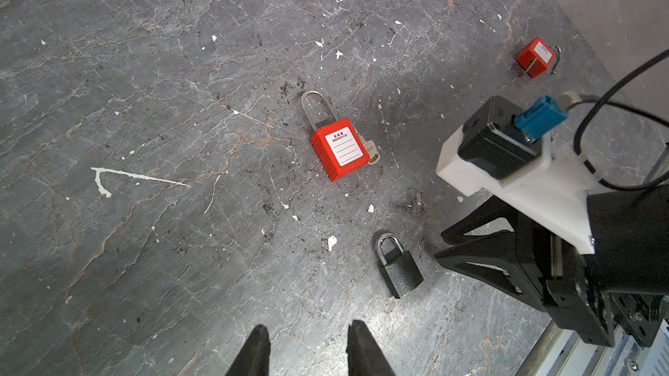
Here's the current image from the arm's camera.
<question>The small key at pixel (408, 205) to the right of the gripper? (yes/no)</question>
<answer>yes</answer>
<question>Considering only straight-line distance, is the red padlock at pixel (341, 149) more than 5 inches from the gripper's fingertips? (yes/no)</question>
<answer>yes</answer>
